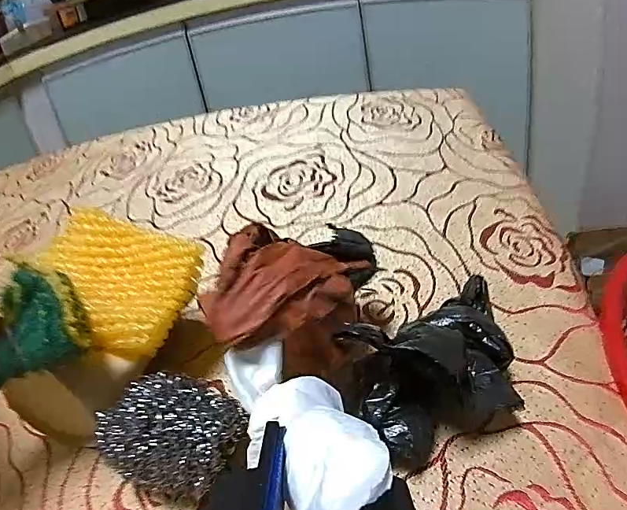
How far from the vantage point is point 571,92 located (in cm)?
83.3

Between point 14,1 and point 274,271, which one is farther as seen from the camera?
point 14,1

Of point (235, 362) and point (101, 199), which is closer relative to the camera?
point (235, 362)

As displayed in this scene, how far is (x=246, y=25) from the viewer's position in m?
0.925

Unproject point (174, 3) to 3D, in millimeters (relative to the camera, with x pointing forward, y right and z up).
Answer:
(905, -289, 544)

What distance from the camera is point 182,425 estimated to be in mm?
150

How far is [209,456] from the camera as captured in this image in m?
0.147

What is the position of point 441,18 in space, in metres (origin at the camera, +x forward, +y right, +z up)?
(0.920, 0.268, 0.510)

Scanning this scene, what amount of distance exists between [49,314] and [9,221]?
0.335 m

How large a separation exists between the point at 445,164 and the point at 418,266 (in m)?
0.121

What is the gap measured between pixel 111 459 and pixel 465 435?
0.134 metres

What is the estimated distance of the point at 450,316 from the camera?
7.13 inches

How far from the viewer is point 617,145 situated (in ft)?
2.641

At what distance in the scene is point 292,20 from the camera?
3.028 ft

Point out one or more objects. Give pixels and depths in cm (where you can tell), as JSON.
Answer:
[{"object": "brown wrapper", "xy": [282, 292], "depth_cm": 15.0}, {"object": "steel scourer", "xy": [167, 441], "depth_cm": 14.6}, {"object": "black plastic bag", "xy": [439, 371], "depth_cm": 15.2}, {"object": "yellow-green net sponge", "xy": [108, 292]}, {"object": "white crumpled wad", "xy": [337, 457], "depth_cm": 9.2}]

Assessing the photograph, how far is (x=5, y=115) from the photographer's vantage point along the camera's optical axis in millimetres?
910

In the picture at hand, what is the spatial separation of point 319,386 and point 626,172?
974 mm

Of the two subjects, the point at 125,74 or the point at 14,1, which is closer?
the point at 125,74
